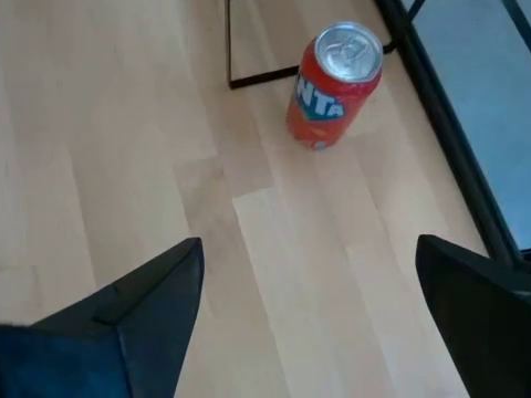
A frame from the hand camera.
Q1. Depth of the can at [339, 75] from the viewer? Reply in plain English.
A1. The estimated depth of the can at [339, 75] from the camera is 0.272 metres.

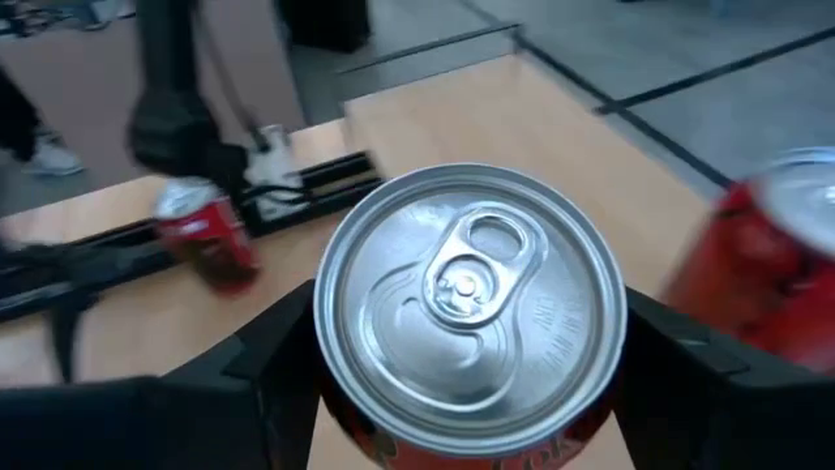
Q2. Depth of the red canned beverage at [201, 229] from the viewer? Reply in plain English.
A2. The estimated depth of the red canned beverage at [201, 229] from the camera is 0.389 metres.

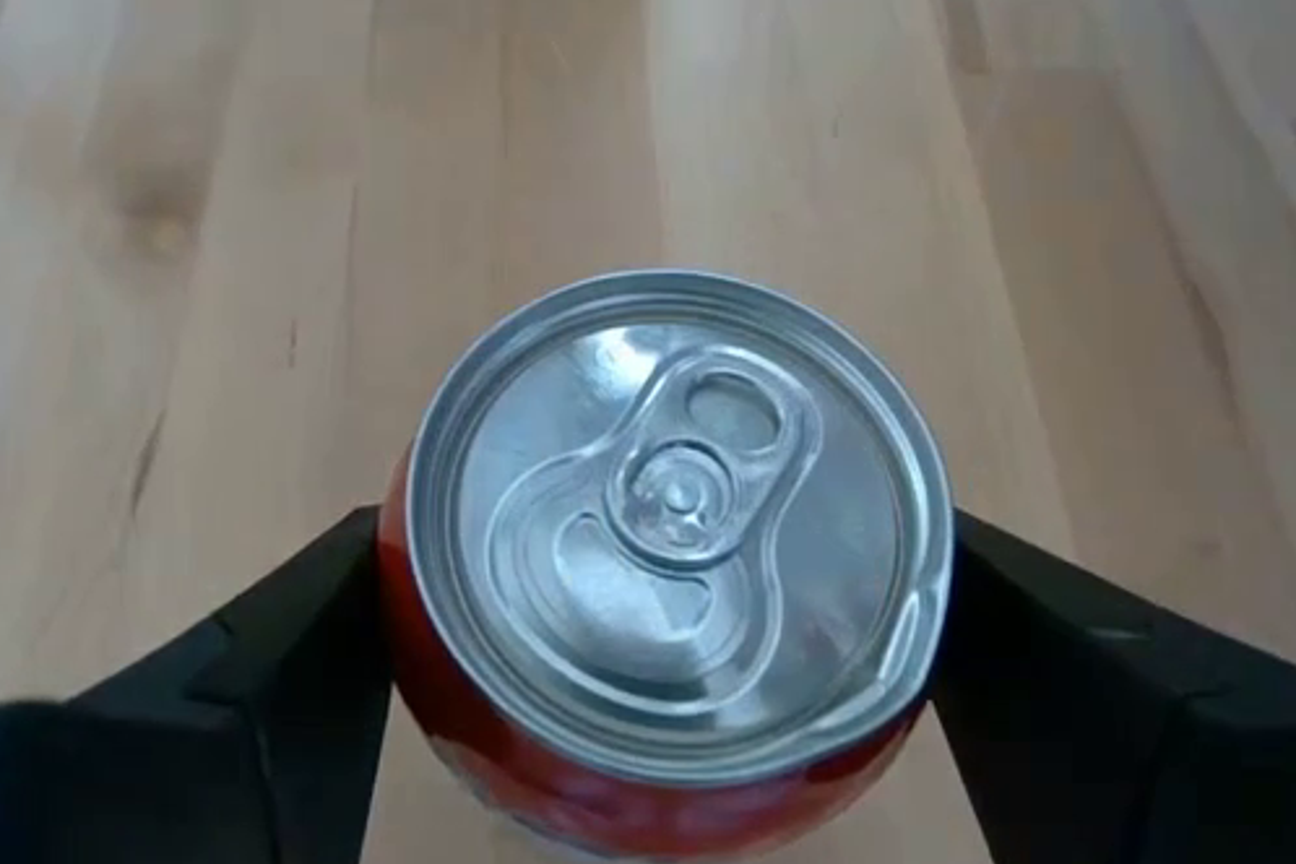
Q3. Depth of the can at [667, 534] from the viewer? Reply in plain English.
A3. The estimated depth of the can at [667, 534] from the camera is 0.085 metres.

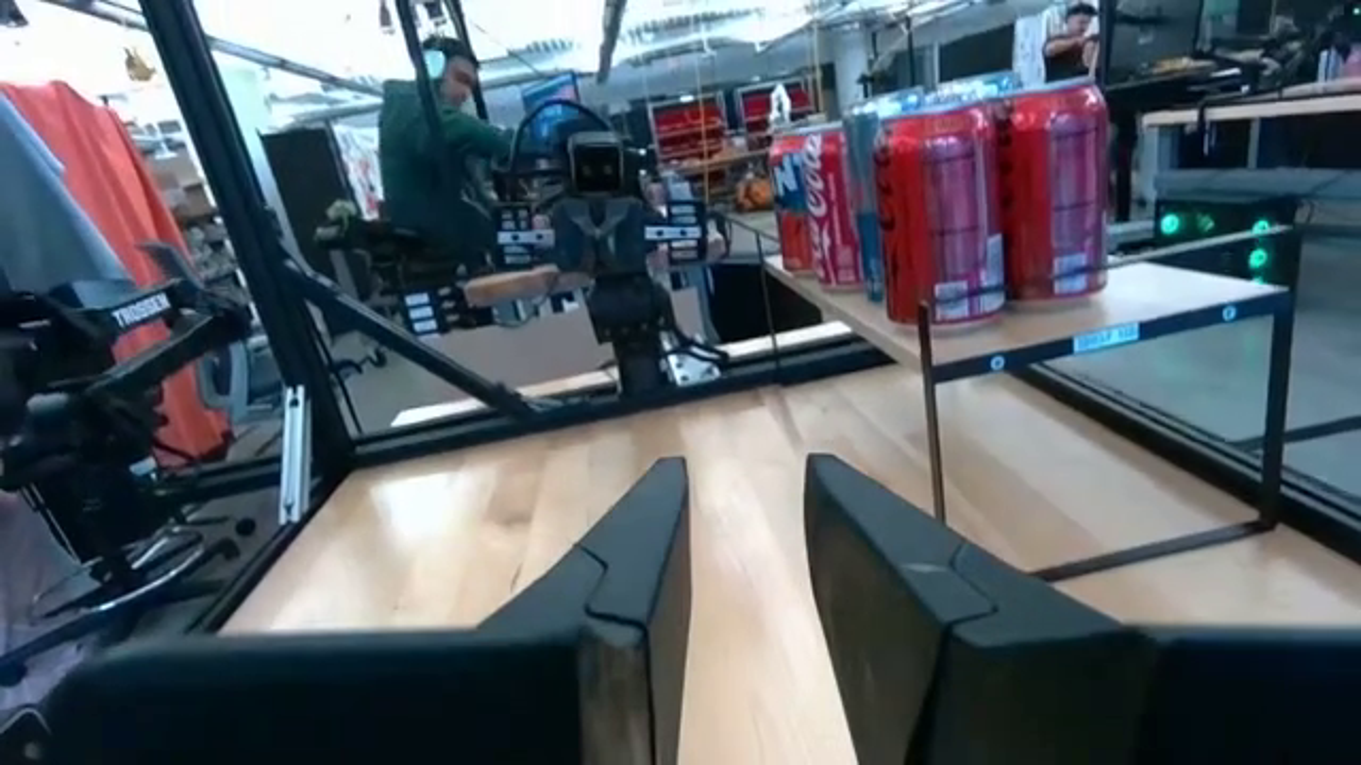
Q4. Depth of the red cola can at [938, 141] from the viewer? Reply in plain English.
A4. The estimated depth of the red cola can at [938, 141] from the camera is 0.356 metres.

